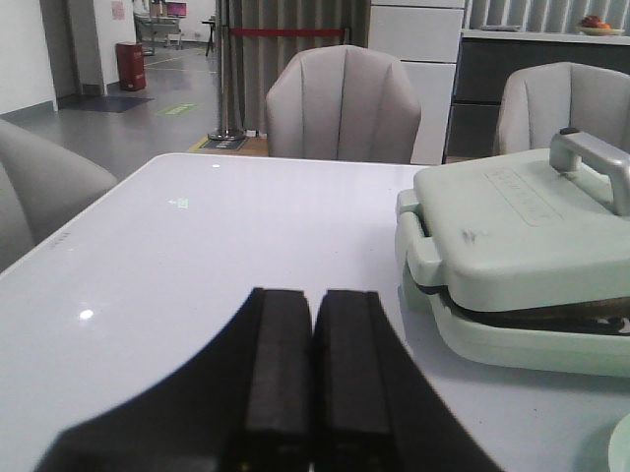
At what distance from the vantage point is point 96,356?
389mm

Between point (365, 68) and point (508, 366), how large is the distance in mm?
1337

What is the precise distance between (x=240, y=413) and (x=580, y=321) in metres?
0.36

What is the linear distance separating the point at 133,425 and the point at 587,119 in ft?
4.89

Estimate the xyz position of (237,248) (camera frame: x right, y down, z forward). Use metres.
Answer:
(-0.094, 0.041, 0.577)

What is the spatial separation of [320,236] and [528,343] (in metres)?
0.31

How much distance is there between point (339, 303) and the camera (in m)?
0.11

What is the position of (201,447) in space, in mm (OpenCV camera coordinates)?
(-14, 30, 62)

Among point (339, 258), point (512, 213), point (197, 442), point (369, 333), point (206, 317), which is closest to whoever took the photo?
point (197, 442)

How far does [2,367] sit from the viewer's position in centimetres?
37.3

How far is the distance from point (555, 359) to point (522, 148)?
1031 millimetres

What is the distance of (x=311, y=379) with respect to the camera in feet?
0.28

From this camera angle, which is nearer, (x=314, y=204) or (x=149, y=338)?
(x=149, y=338)

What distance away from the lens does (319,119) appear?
1595 mm

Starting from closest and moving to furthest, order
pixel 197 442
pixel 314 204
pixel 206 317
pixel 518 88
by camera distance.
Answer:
pixel 197 442 → pixel 206 317 → pixel 314 204 → pixel 518 88

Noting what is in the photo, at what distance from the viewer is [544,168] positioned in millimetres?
472

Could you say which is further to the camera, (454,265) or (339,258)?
(339,258)

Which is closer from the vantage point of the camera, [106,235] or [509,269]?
[509,269]

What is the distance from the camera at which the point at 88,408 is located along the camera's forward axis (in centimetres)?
33.9

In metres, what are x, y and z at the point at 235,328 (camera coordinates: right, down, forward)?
(-0.016, 0.023, 0.095)

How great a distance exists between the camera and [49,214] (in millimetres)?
695

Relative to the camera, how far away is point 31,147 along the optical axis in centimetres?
69.1

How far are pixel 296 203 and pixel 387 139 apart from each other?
878 mm
